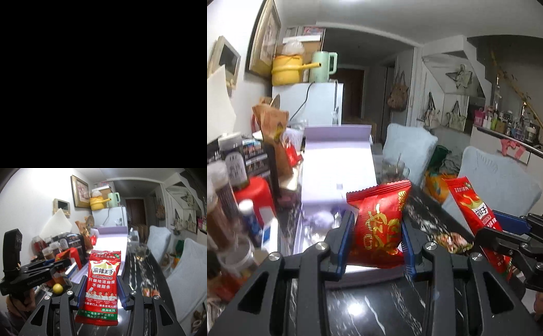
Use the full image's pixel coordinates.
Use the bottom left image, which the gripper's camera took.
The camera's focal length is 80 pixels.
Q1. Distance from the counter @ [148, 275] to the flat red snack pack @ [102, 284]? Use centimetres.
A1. 38.3cm

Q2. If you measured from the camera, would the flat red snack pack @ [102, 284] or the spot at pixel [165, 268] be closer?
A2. the flat red snack pack @ [102, 284]

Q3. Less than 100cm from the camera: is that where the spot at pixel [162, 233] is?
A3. yes

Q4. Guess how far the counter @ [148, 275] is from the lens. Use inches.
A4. 15.0in

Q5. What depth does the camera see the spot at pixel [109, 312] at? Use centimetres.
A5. 8.7cm

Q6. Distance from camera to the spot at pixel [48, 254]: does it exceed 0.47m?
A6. no

